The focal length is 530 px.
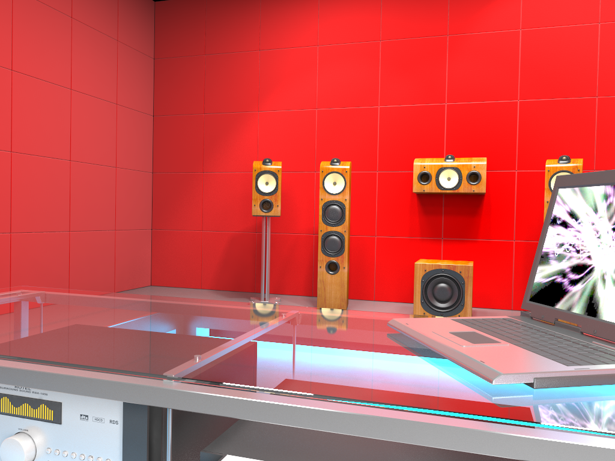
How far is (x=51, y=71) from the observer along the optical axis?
3567 mm

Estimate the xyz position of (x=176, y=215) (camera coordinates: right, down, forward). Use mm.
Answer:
(-1137, -128, 4638)

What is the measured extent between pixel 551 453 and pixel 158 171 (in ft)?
14.8

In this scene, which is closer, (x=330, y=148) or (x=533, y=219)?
(x=533, y=219)

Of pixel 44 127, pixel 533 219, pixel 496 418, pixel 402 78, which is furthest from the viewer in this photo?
pixel 402 78

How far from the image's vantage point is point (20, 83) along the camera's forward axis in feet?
10.9

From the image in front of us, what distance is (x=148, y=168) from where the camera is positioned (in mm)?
4638

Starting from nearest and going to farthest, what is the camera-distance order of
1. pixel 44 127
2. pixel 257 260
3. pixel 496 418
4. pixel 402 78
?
pixel 496 418
pixel 44 127
pixel 402 78
pixel 257 260

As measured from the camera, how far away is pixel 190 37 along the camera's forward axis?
15.0ft

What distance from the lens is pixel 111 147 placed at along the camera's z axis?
4168mm

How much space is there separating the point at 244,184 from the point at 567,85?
99.3 inches

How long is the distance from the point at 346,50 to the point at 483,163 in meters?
1.40

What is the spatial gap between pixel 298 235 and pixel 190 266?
3.34 feet

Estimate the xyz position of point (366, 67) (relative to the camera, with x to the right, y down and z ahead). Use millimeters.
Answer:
(452, -1259, 4112)

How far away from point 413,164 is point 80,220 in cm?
249

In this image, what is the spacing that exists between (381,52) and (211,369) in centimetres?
379

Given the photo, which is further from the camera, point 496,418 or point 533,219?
point 533,219

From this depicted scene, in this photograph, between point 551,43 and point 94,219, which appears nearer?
point 551,43

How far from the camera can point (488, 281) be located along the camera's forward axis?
3.87 meters

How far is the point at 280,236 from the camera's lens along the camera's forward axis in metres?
4.35

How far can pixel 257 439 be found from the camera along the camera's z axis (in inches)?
29.6

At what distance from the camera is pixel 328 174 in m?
3.64

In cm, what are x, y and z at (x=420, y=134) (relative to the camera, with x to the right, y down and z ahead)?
(85, -72, 400)
